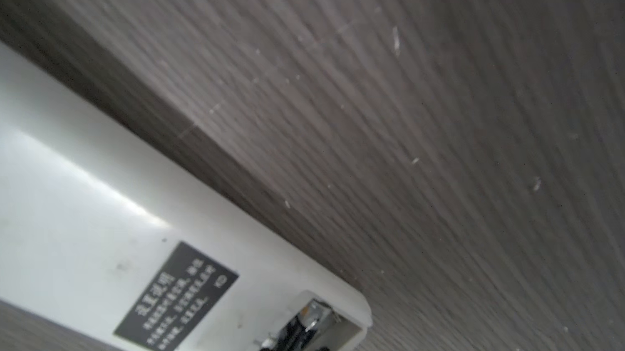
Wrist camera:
Give me the width of the black label, please. Answer in m. Digits only.
=> 0.017
